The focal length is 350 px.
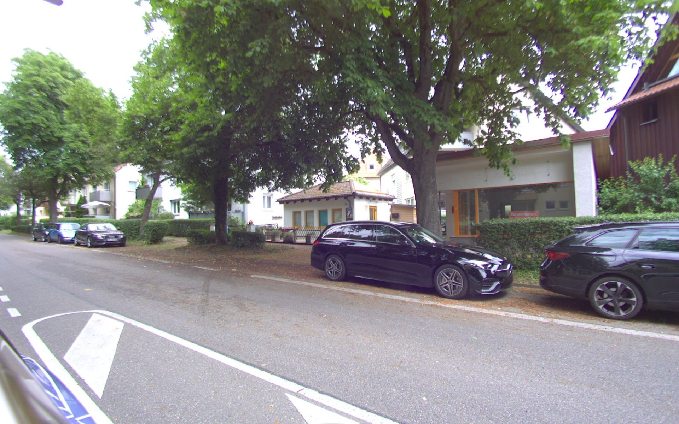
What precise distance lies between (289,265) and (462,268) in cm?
657

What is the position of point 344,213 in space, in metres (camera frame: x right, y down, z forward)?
(0.66, 0.15, 21.46)

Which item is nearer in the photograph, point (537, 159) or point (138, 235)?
point (537, 159)

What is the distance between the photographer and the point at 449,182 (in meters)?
15.0

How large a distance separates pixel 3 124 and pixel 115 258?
2768 centimetres

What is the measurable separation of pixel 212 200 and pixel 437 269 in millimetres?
14061

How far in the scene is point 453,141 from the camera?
10.2 m

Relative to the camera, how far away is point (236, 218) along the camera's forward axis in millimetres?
26421

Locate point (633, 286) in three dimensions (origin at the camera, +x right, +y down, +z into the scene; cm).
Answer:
(434, 107, 512)

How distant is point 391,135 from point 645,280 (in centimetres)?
715

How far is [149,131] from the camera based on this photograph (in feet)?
46.1

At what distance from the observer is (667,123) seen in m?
12.4

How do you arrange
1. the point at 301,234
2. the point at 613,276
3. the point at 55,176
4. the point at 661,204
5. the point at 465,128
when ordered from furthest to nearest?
the point at 55,176
the point at 301,234
the point at 661,204
the point at 465,128
the point at 613,276

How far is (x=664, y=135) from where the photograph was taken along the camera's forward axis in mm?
12446

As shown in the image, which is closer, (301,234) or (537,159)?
(537,159)

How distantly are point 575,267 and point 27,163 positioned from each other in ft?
152

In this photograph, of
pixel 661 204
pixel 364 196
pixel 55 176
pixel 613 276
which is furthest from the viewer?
pixel 55 176

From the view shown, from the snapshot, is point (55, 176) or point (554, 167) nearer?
point (554, 167)

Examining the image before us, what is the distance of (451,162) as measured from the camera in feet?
47.7

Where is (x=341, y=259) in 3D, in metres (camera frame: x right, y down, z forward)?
(0.17, 1.12, 8.28)

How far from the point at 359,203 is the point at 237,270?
1215 centimetres

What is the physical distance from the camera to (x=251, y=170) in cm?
1894

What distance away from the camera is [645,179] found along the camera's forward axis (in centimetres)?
1174
